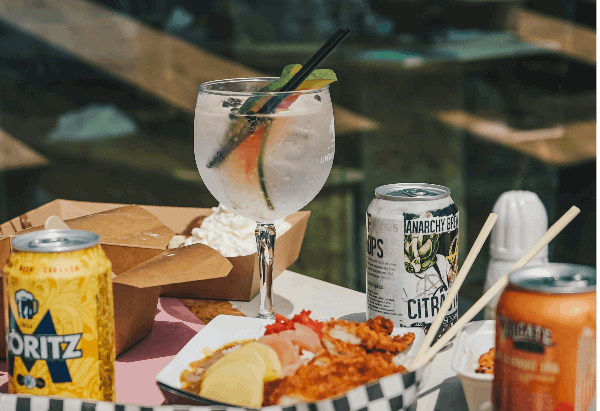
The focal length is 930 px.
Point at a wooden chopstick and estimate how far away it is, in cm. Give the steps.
Pixel: (497, 287)
Opposite edges: (410, 370), (577, 208)
Span in the image = √((577 - 410)² + (370 - 208)²) = 233 px
Physical span ≈ 16.5 cm
Depth = focal length · physical span / span in the image = 930 · 16.5 / 233 = 65.9 cm
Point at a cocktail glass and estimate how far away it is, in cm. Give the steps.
Pixel: (264, 156)
Opposite edges: (257, 79), (273, 317)
Span in the image = √((273 - 257)² + (317 - 79)²) = 239 px
Physical span ≈ 19.5 cm
Depth = focal length · physical span / span in the image = 930 · 19.5 / 239 = 75.9 cm
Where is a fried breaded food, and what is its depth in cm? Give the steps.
Pixel: (342, 362)
Opposite edges: (263, 403), (410, 332)
Span in the image = √((410 - 263)² + (403 - 332)²) = 163 px
Physical span ≈ 11.5 cm
Depth = focal length · physical span / span in the image = 930 · 11.5 / 163 = 65.6 cm
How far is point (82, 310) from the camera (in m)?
0.626
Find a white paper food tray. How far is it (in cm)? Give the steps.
Pixel: (254, 331)
Opposite edges: (179, 353), (429, 365)
Span in the image = √((429 - 179)² + (365 - 353)²) = 250 px
Physical span ≈ 19.3 cm
Depth = focal length · physical span / span in the image = 930 · 19.3 / 250 = 71.8 cm
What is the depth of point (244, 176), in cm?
75.8
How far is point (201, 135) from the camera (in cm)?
77.4
